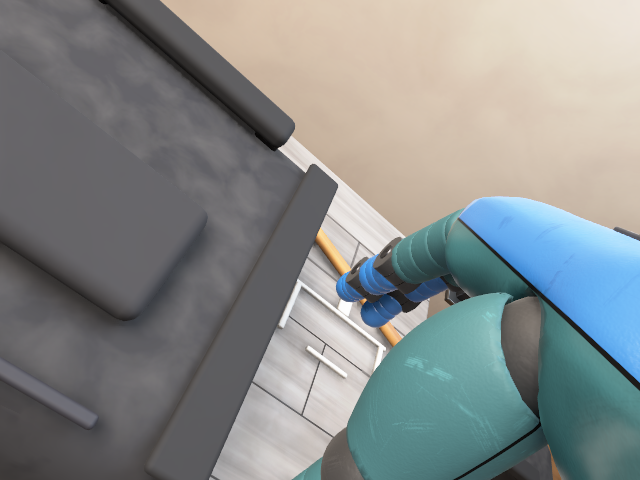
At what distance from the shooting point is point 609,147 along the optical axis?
144.1 cm

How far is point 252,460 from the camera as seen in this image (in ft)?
1.794

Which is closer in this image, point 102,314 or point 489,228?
point 489,228

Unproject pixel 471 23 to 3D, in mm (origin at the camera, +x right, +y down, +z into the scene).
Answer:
(434, -620, 1324)

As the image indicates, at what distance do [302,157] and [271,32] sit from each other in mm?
811

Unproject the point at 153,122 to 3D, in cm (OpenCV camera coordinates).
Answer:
(-17.9, -12.6, 49.7)

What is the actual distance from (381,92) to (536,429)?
5.094 ft

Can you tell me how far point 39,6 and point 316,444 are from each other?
59.9 centimetres

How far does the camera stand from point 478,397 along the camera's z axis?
0.256ft

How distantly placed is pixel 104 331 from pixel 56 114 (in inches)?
7.46

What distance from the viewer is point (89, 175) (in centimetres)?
38.6

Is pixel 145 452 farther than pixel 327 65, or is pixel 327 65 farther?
pixel 327 65

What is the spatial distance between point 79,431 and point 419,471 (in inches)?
12.78

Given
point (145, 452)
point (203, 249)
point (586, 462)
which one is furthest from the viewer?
point (203, 249)

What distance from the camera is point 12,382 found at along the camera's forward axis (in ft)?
0.989

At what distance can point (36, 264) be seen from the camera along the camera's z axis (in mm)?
343

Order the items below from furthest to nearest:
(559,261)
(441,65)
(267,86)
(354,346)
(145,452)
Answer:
1. (267,86)
2. (441,65)
3. (354,346)
4. (145,452)
5. (559,261)

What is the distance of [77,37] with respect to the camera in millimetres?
487

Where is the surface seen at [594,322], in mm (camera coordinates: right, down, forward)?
(39, 12, 65)

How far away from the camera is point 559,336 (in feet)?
0.226

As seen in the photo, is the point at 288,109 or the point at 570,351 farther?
the point at 288,109

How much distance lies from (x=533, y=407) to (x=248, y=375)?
36.0cm

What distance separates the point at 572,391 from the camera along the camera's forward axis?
0.064 meters
